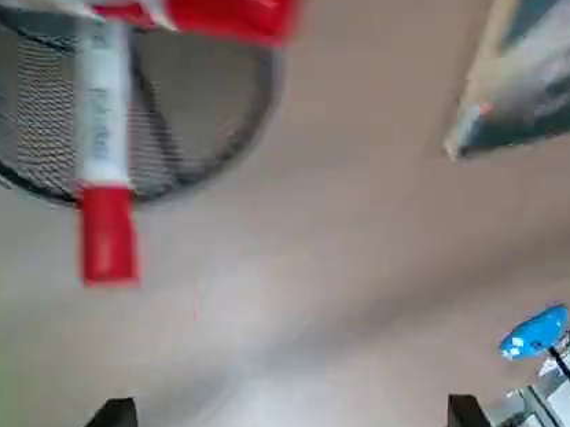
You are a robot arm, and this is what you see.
Would you say the surface at (356,177) sits under 23 centimetres away from the camera?
No.
Which is farther away in this picture, the surface at (171,83) or the surface at (541,367)? Reply in plain English.
I think the surface at (541,367).
Taking depth into account, what's the distance between the surface at (356,177) and the surface at (171,83)? Reply in plain English.
Best guess: 21.5 centimetres.
Tell me: the surface at (338,332) or the surface at (414,40), which is nearer the camera? Reply in plain English.
the surface at (414,40)
i need the depth for the surface at (194,186)
Reply in plain English.
19.2 centimetres, roughly.
If I'm looking through this camera, how far away is the surface at (55,94)? Reply in plain English.
I'd estimate 20.1 centimetres.
